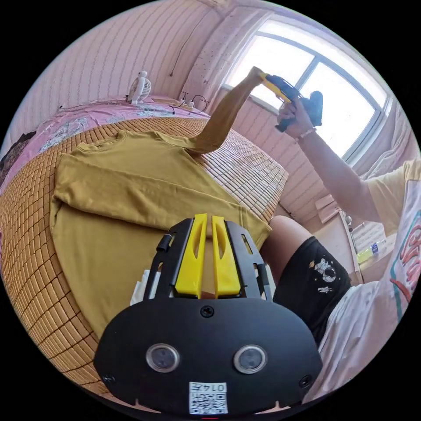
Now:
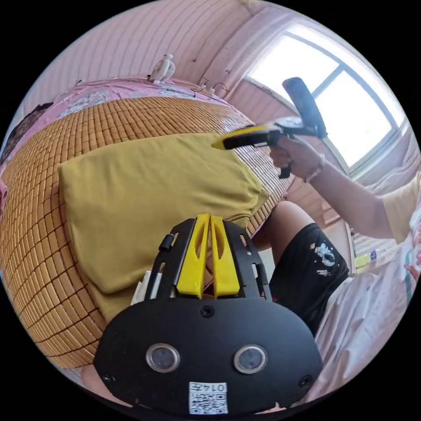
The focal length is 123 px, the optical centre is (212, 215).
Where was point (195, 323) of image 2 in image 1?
on the gripper
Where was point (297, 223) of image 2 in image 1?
[295, 240]
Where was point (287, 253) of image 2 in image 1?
[286, 272]
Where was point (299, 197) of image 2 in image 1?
[292, 199]
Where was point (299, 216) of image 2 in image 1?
[296, 232]
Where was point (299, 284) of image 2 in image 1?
[301, 305]
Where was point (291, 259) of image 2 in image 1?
[291, 280]
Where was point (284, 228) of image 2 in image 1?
[282, 248]
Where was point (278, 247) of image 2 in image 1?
[277, 268]
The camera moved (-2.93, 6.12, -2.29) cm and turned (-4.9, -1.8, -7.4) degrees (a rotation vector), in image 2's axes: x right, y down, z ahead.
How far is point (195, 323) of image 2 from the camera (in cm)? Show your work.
In image 1: it moves with the camera, so can't triangulate
Estimated depth: about 4.1 cm
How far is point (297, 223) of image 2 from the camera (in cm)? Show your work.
In image 1: (295, 240)
Lens distortion: too large to triangulate
Estimated depth: about 38.7 cm
